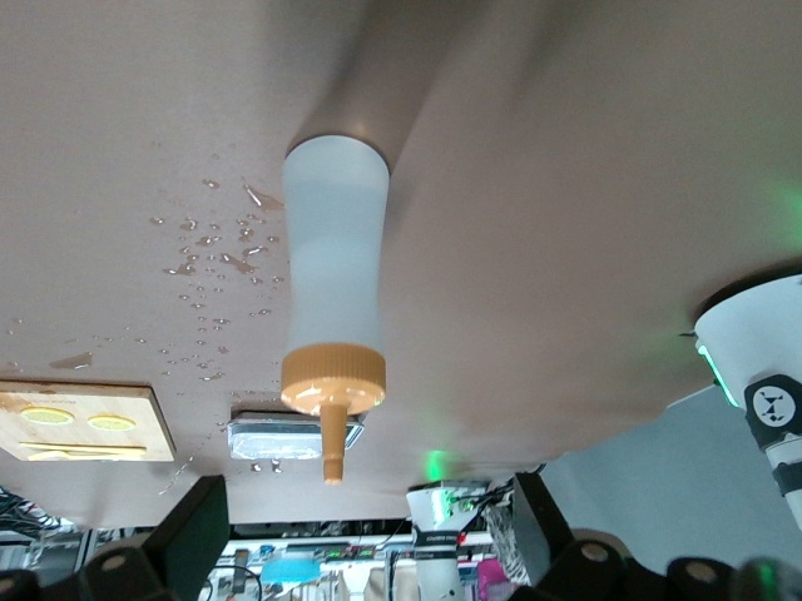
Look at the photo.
distance from fingertips to the bottle located at <331, 301> (cm)	11
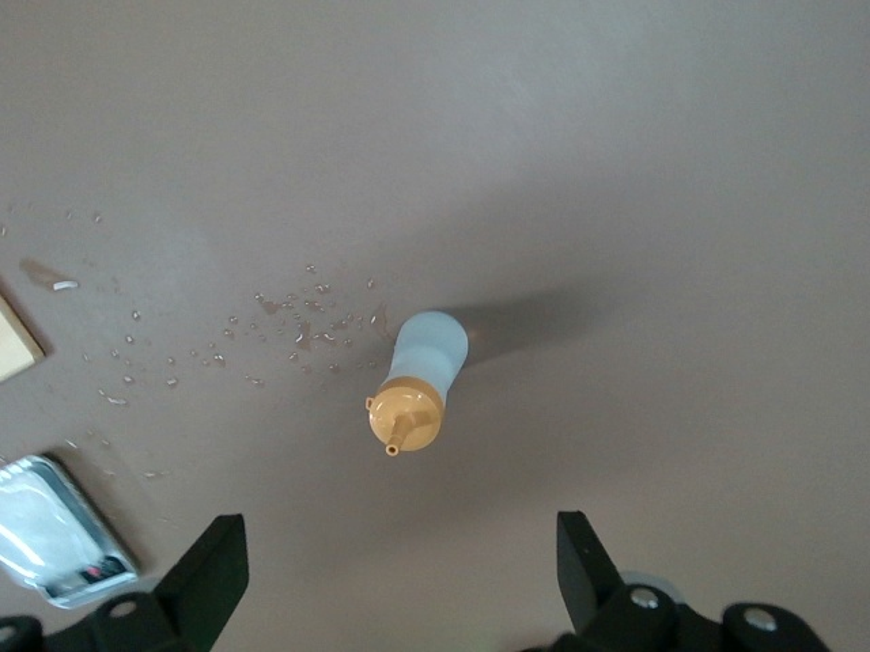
distance from fingertips to the sauce bottle located at <422, 381> (cm)	23
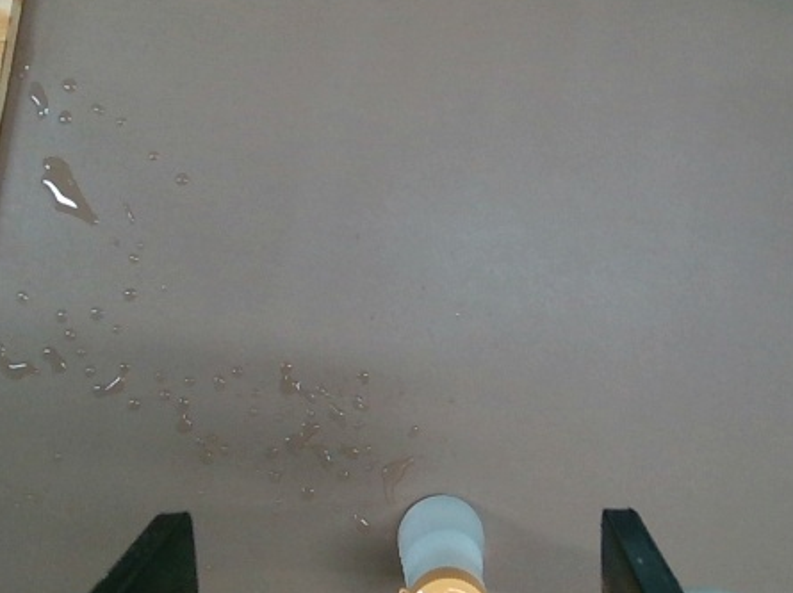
distance from fingertips to the sauce located at <446, 568> (cm)	30
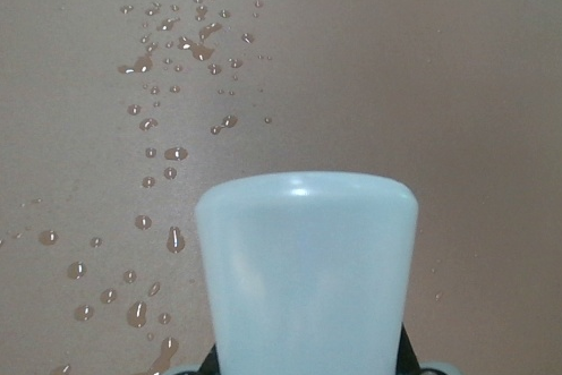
distance from fingertips to the sauce bottle located at <306, 289> (cm)	6
